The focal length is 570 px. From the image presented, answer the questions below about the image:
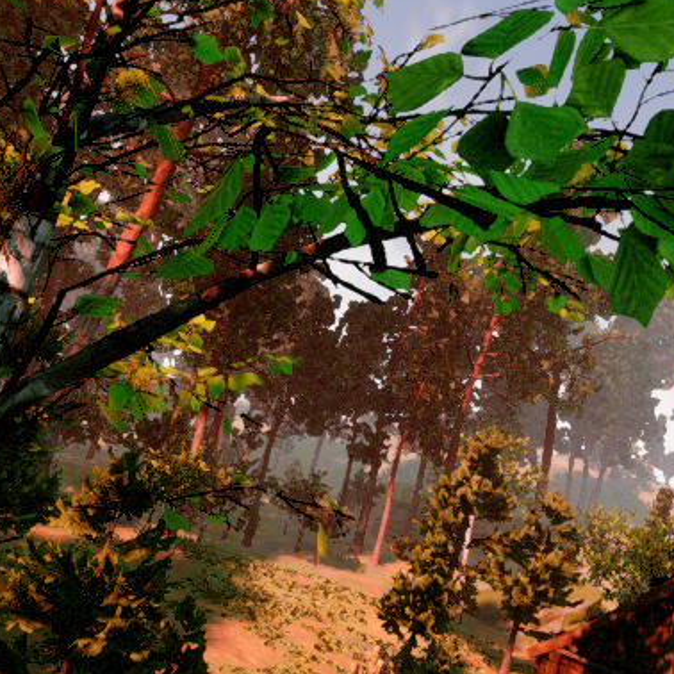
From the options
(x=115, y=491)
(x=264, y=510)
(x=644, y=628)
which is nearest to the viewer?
(x=115, y=491)

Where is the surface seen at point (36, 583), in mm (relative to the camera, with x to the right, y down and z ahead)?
(-4403, 3647, 8072)

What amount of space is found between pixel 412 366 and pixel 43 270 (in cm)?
3163

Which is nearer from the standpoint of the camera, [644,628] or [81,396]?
[644,628]

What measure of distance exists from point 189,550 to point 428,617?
16.4 m

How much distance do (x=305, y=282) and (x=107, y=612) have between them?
64.8 metres

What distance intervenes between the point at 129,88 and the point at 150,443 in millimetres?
38388

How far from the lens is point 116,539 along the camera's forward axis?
27.7m

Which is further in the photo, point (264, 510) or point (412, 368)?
point (264, 510)

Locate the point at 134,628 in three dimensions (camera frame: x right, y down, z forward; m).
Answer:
(-2.83, 4.10, 7.60)

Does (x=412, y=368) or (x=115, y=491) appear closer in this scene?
(x=115, y=491)

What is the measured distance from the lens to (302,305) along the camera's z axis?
55304 millimetres

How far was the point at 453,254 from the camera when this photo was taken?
171 inches

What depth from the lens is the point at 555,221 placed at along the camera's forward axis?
2449mm

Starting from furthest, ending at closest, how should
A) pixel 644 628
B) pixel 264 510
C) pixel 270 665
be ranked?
pixel 264 510 → pixel 270 665 → pixel 644 628

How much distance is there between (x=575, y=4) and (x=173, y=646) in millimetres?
12630

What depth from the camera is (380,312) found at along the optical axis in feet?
176

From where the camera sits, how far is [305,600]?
2903 cm

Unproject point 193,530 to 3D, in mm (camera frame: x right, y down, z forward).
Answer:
(-12061, 16452, 46606)

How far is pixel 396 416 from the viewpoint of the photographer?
54.9m

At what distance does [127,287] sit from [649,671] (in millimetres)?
62980

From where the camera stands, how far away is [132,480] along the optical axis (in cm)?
845

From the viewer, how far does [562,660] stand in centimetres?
1550
